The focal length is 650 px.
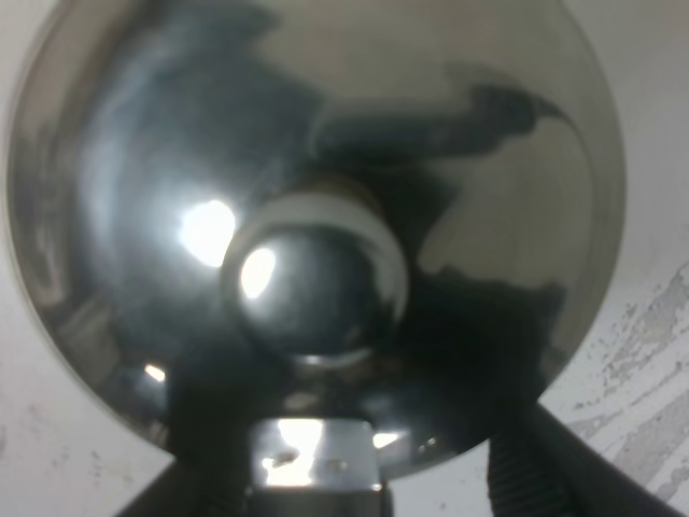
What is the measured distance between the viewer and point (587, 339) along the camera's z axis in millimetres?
178

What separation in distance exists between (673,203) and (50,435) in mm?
177

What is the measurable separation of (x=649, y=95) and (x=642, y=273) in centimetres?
4.5

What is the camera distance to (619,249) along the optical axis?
0.17m

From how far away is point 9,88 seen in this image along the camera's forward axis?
0.16 m

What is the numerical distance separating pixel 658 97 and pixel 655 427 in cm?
9.1

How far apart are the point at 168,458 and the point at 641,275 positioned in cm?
13.8

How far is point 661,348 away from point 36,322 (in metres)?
0.17

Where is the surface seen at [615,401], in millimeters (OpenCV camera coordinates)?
(74, 39, 184)

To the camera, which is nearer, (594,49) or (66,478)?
(594,49)

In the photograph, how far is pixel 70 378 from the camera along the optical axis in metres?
0.18

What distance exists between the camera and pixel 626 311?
17.6 centimetres

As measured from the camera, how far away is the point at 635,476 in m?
0.19

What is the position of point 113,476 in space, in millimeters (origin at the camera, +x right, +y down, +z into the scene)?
(-66, 62, 188)

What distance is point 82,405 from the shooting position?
7.15 inches

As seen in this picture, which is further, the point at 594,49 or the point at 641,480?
the point at 641,480

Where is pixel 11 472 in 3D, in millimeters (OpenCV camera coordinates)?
(-95, 60, 187)

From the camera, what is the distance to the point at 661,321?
0.18m

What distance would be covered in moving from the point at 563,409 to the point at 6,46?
0.17m

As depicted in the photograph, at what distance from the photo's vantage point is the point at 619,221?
168 mm
